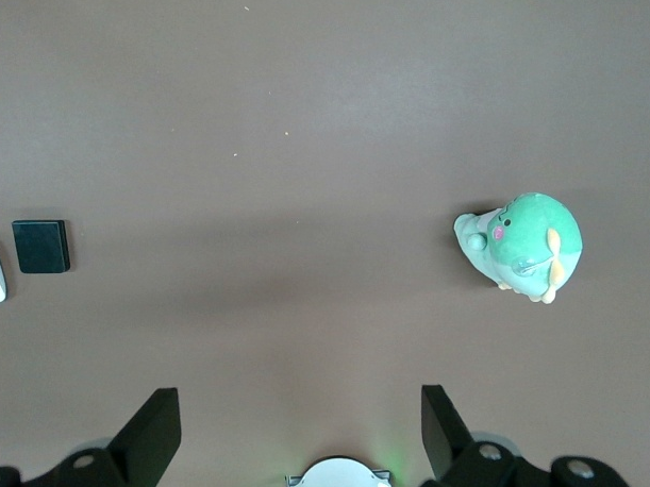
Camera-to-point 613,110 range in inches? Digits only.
23.5
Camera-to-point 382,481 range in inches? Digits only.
28.8
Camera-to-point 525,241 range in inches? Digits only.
18.6
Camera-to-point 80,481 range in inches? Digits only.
3.8
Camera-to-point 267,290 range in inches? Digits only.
26.4
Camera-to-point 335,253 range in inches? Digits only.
25.8
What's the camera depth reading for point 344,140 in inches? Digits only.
24.3
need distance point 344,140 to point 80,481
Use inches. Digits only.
22.4
